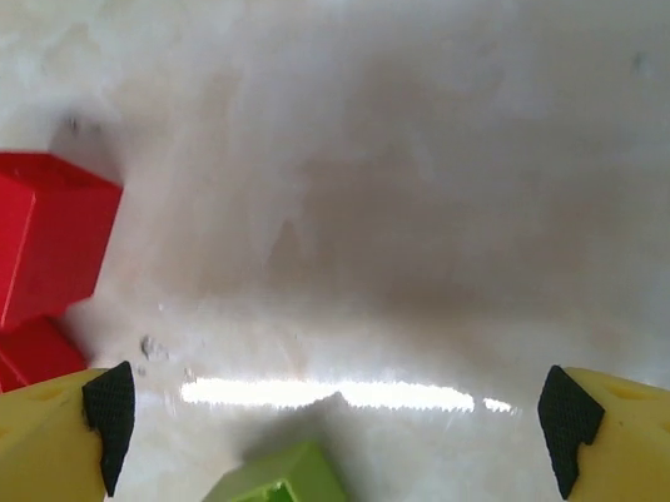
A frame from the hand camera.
side offset from the jaws to the lime green plastic brick at (297, 473) ... 9 mm left
up/down move to align with the red lego at (21, 223) (tool frame) ... 16 mm up
the red lego at (21, 223) ahead of fingertips along the approach axis ... 40 mm
